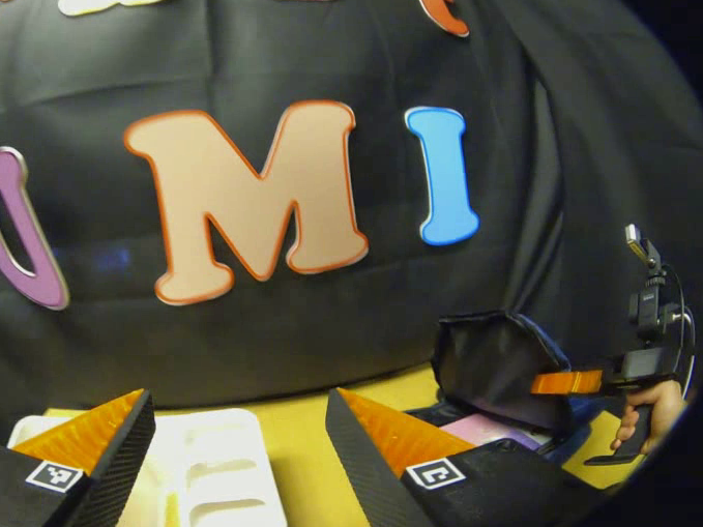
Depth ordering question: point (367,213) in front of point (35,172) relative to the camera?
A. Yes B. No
B
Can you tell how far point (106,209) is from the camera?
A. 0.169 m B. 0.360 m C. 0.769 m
B
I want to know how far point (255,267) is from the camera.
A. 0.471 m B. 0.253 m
A
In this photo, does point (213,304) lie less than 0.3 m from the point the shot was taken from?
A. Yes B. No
B
